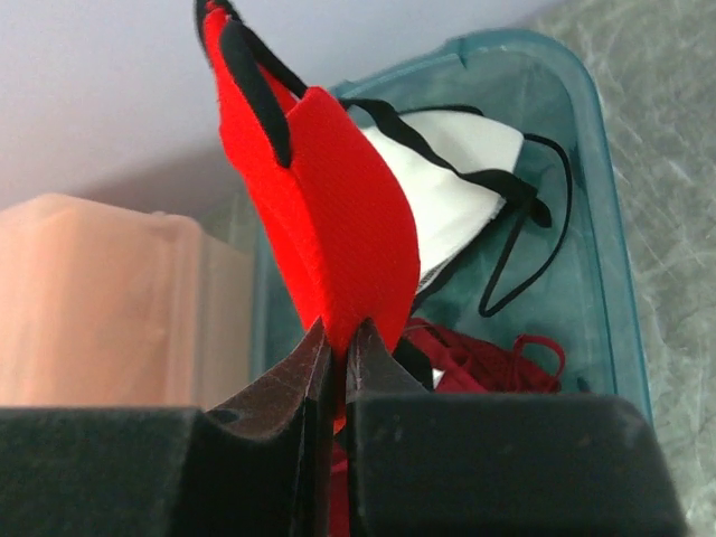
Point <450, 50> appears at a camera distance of 33.9 cm.
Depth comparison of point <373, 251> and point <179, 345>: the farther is point <179, 345>.
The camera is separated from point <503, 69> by 33.2 cm.
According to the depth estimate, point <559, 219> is 34.5 cm from the camera.
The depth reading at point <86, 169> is 43.5 cm.
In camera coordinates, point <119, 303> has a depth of 31.9 cm.
